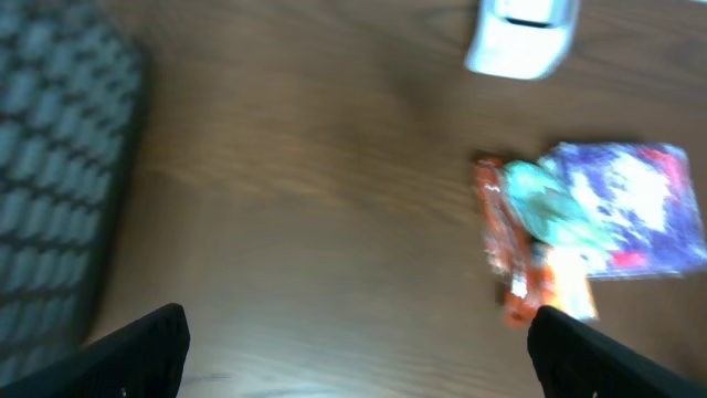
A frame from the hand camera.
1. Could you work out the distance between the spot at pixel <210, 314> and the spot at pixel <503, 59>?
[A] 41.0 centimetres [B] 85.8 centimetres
A
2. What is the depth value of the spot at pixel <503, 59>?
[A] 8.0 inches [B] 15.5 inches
B
